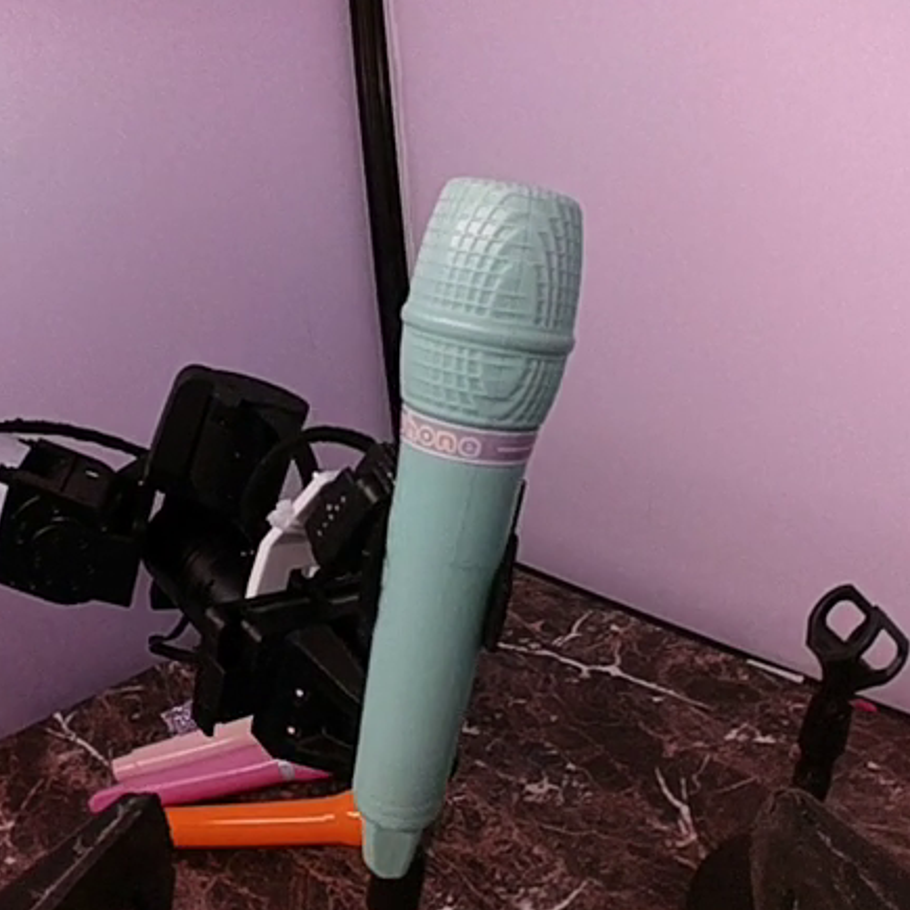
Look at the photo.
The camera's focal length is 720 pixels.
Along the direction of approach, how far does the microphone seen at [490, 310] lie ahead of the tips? 10.0 centimetres
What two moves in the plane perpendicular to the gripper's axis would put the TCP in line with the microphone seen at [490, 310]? 0.6 centimetres to the right, then 5.2 centimetres up
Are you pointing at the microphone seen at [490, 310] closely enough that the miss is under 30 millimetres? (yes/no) no
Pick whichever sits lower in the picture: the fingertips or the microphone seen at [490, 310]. the fingertips
